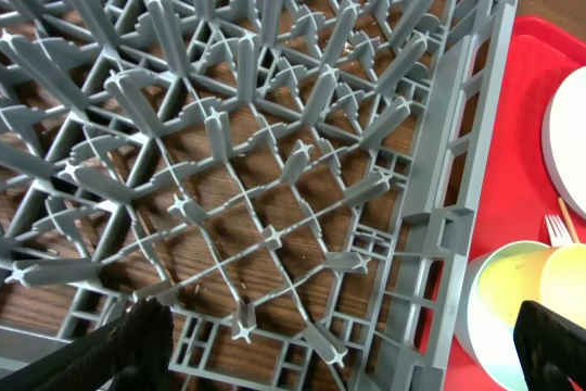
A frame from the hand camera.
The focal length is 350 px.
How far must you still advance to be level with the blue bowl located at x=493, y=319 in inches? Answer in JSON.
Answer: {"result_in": 5.5}
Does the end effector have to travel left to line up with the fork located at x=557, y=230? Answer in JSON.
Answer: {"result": false}
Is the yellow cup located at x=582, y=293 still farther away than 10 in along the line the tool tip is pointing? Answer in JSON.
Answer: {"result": false}
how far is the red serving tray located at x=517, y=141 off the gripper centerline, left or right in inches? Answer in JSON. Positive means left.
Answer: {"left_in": -7.0}
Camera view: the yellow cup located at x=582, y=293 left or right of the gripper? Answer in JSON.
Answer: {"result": "right"}
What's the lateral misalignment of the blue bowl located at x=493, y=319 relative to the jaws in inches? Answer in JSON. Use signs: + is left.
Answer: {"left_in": -4.8}
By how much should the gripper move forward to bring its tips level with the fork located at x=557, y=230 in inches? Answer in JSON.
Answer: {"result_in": 9.0}
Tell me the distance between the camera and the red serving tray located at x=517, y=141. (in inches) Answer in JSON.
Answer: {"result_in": 14.1}
